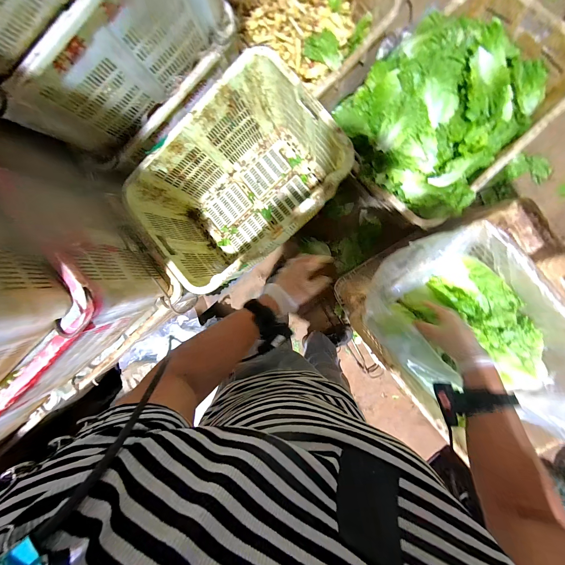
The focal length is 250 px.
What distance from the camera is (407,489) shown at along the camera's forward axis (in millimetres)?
207

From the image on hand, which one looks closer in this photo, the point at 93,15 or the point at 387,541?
the point at 387,541

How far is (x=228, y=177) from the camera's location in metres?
1.122

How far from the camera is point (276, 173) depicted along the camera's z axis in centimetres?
109.1

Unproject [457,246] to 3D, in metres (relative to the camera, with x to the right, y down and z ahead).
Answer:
(0.423, -0.087, 0.603)

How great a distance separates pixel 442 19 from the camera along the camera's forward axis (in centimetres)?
76.7

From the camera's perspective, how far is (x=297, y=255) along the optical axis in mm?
1243

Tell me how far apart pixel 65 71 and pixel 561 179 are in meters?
1.745

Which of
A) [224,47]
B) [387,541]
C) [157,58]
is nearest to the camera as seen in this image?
[387,541]

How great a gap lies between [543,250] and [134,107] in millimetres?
1274

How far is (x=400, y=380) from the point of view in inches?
22.22

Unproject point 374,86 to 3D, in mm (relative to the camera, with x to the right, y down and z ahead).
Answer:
(279, -593, 756)

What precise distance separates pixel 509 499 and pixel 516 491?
1.3 cm

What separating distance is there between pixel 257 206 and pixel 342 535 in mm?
1082

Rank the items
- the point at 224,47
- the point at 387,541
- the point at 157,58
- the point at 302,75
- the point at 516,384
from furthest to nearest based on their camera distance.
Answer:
1. the point at 302,75
2. the point at 224,47
3. the point at 157,58
4. the point at 516,384
5. the point at 387,541

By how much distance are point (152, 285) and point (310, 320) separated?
743 millimetres

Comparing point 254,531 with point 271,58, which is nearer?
point 254,531

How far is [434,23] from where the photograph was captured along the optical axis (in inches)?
29.24

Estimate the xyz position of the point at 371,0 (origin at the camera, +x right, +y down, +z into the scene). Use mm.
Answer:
(300, -951, 842)

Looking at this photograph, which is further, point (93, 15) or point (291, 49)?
point (291, 49)

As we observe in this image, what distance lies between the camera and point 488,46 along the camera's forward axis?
693mm

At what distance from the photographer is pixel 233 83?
0.778 metres

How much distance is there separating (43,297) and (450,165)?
1109mm
